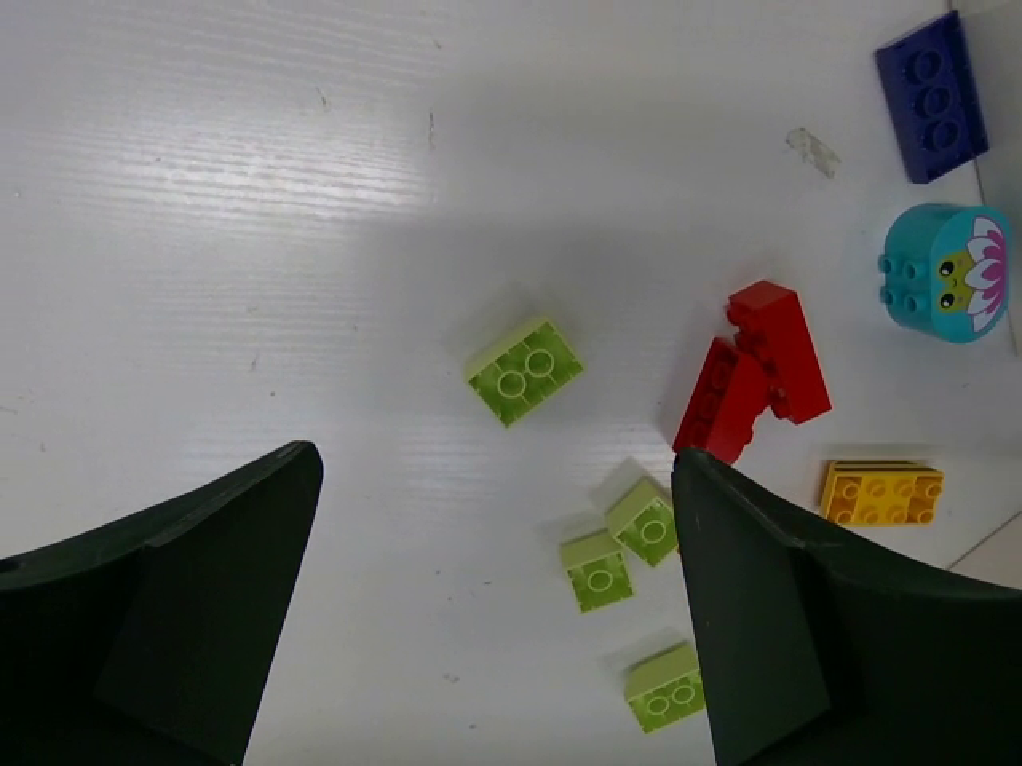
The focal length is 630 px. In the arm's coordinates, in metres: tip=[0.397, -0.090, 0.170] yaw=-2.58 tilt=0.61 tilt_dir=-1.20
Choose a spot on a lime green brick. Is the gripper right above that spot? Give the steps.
Lime green brick: pixel (530, 366)
Where the gripper would land: (458, 331)
Gap right in the image ≈ 0.032 m
Gap up in the image ≈ -0.013 m
Image right, in the arm's axes = (cos(yaw), sin(yaw)) = (cos(-2.58), sin(-2.58)) = (-0.846, -0.533)
Image up, in the arm's axes = (-sin(yaw), cos(yaw)) = (0.533, -0.846)
Move = gap right × image right + gap up × image up = 0.032 × (-0.846, -0.533) + (-0.013) × (0.533, -0.846) = (-0.034, -0.006) m
Goal = tip + move = (0.397, -0.090) + (-0.034, -0.006) = (0.363, -0.096) m
Distance to move = √((-0.034)² + (-0.006)²) = 0.035 m
Lined up (within 0.02 m)? 0.035 ≥ 0.02, so no
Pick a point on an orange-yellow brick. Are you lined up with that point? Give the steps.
Orange-yellow brick: pixel (891, 493)
Where the gripper would land: (458, 331)
Gap right in the image ≈ 0.228 m
Gap up in the image ≈ -0.088 m
Image right, in the arm's axes = (cos(yaw), sin(yaw)) = (cos(-2.58), sin(-2.58)) = (-0.846, -0.533)
Image up, in the arm's axes = (-sin(yaw), cos(yaw)) = (0.533, -0.846)
Move = gap right × image right + gap up × image up = 0.228 × (-0.846, -0.533) + (-0.088) × (0.533, -0.846) = (-0.240, -0.047) m
Goal = tip + move = (0.397, -0.090) + (-0.240, -0.047) = (0.157, -0.137) m
Distance to move = √((-0.240)² + (-0.047)²) = 0.245 m
Lined up (within 0.02 m)? 0.245 ≥ 0.02, so no
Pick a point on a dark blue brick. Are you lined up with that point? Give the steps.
Dark blue brick: pixel (923, 67)
Where the gripper would land: (458, 331)
Gap right in the image ≈ 0.205 m
Gap up in the image ≈ 0.118 m
Image right, in the arm's axes = (cos(yaw), sin(yaw)) = (cos(-2.58), sin(-2.58)) = (-0.846, -0.533)
Image up, in the arm's axes = (-sin(yaw), cos(yaw)) = (0.533, -0.846)
Move = gap right × image right + gap up × image up = 0.205 × (-0.846, -0.533) + 0.118 × (0.533, -0.846) = (-0.111, -0.209) m
Goal = tip + move = (0.397, -0.090) + (-0.111, -0.209) = (0.286, -0.299) m
Distance to move = √((-0.111)² + (-0.209)²) = 0.237 m
Lined up (within 0.02 m)? 0.237 ≥ 0.02, so no
